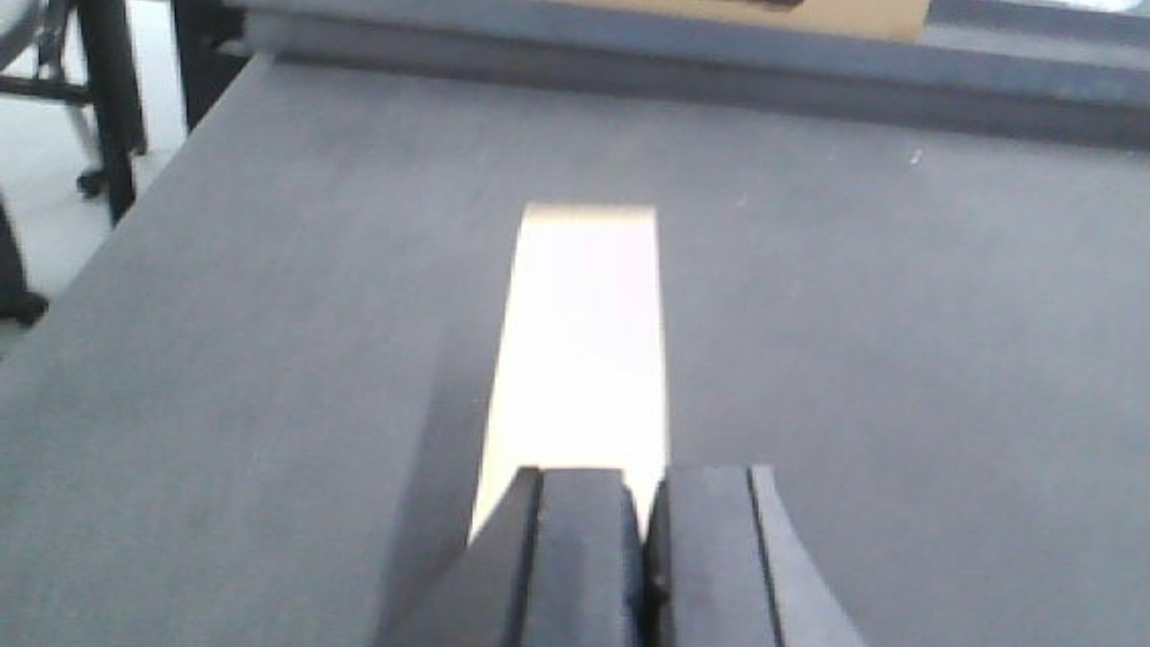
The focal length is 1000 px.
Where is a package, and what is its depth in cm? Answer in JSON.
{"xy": [587, 341], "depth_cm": 39.6}
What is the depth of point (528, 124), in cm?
81.0
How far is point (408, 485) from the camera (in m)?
0.466
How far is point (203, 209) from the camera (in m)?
0.643
